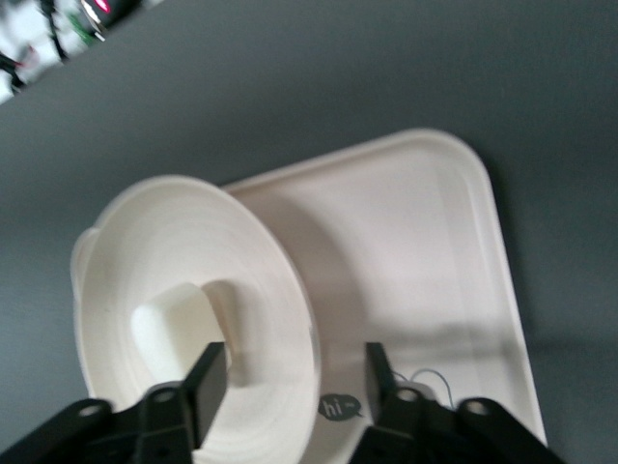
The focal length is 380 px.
Prompt: is the camera less than 130 mm away from the tray at pixel [416, 251]
(Y/N)
Response: N.

Prompt: Tell me the distance from the viewpoint to the point at pixel [179, 323]. Answer in millimetres.
Response: 217 mm.

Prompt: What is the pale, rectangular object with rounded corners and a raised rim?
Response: It is a tray.

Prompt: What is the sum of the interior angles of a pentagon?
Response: 540 degrees

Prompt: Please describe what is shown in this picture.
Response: Two black gripper fingers extend over a pale round dish holding a white object, which rests partly on a cream-coloured tray on a dark grey surface.

Prompt: Range to the point at [515, 81]? Answer in millimetres.
Response: 184 mm.

